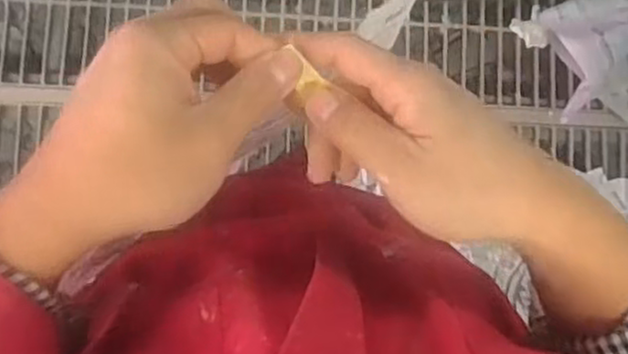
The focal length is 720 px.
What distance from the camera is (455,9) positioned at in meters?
1.573

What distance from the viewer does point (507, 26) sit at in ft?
5.153

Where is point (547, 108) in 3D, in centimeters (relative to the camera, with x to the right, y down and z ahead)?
(51.9, -15.4, 157.9)

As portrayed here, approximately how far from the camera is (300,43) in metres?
0.360

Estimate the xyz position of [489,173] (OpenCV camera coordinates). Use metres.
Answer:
(0.082, -0.002, 0.334)

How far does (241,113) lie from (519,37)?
136.1cm

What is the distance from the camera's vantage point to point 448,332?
321 mm

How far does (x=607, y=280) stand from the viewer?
13.75 inches

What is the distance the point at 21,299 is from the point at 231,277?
0.308ft

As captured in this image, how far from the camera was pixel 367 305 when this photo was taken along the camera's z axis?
36.5cm

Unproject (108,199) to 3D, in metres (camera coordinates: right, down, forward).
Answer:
(-0.087, 0.009, 0.312)

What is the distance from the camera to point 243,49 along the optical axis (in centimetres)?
34.5

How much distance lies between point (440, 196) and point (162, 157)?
0.126 metres

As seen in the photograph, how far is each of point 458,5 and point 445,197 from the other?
1325 mm

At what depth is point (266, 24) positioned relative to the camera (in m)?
1.555

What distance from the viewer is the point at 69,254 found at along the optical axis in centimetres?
31.3
